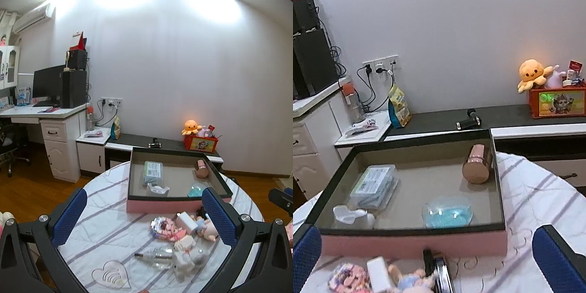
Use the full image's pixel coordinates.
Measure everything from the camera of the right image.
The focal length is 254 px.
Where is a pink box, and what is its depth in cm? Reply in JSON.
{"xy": [414, 244], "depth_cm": 29.6}
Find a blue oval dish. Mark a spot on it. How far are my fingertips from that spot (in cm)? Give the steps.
Where the fingertips would meet: pixel (427, 225), depth ≈ 12.9 cm
Blue oval dish: pixel (447, 211), depth ≈ 35.9 cm
Ahead = object depth − fingertip depth = 35.9 − 12.9 = 23.0 cm
Right of the fingertips ≈ 3.1 cm
Down from the fingertips ≈ 4.5 cm
Distance = √(ahead² + right² + down²) = √(23.0² + 3.1² + 4.5²) = 23.6 cm
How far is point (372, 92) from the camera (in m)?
1.574
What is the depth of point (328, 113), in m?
1.359
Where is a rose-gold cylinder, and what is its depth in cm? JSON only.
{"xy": [477, 163], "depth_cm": 39.3}
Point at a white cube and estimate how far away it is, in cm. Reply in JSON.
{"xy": [377, 273], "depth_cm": 26.5}
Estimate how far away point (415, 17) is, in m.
1.274
